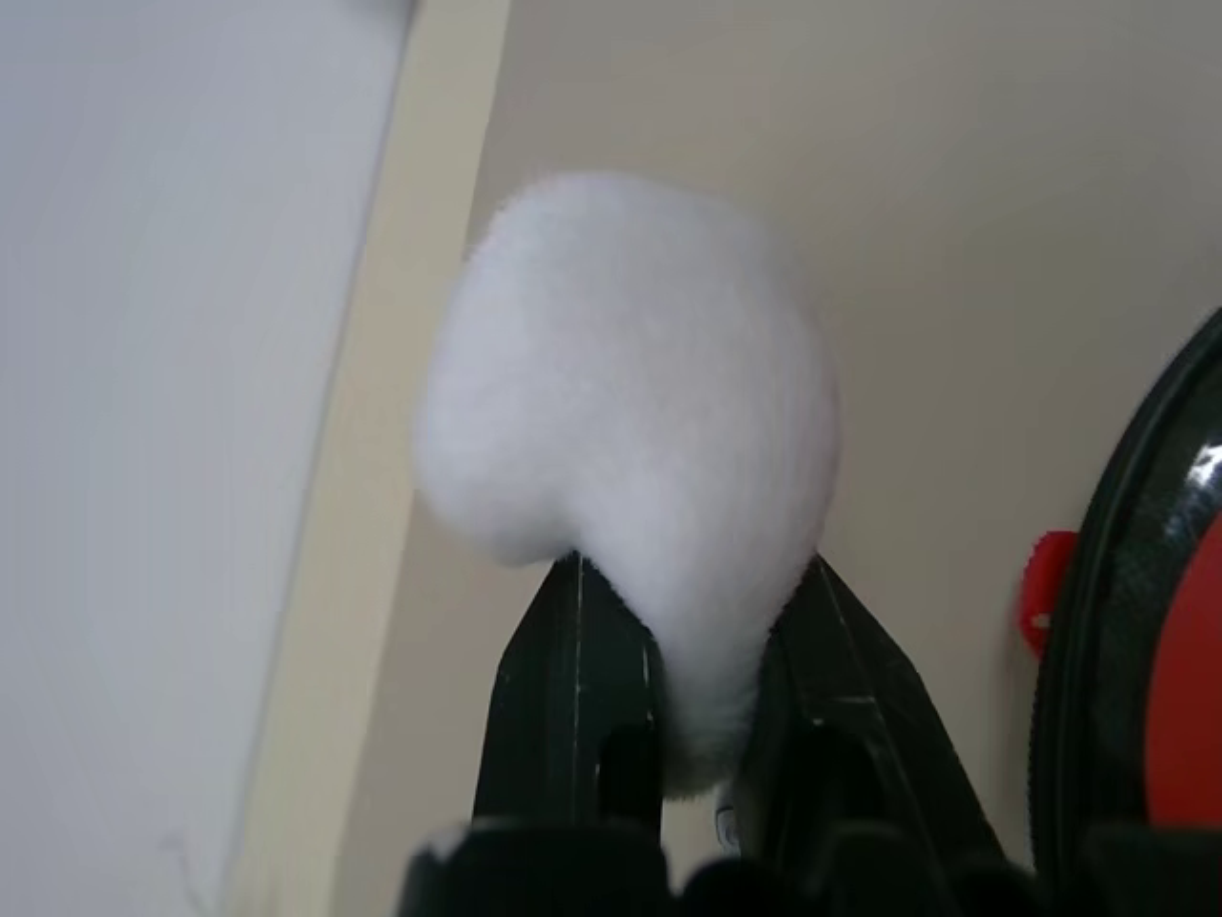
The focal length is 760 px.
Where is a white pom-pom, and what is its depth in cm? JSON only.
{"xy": [631, 405], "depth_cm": 6.5}
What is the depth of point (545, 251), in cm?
7.2
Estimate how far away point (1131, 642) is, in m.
0.11
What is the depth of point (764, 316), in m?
0.07
